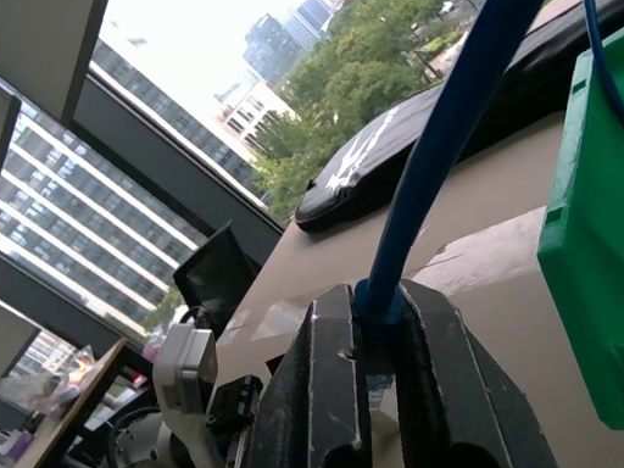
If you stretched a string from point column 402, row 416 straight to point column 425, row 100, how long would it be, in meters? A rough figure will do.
Approximately 0.62m.

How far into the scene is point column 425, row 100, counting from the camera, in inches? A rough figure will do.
Approximately 25in.

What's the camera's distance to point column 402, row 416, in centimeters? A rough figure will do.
Approximately 7cm.

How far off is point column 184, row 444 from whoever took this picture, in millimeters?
Approximately 319mm.

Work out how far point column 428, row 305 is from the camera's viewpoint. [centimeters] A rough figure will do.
Approximately 8cm.

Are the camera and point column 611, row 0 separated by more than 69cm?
No.

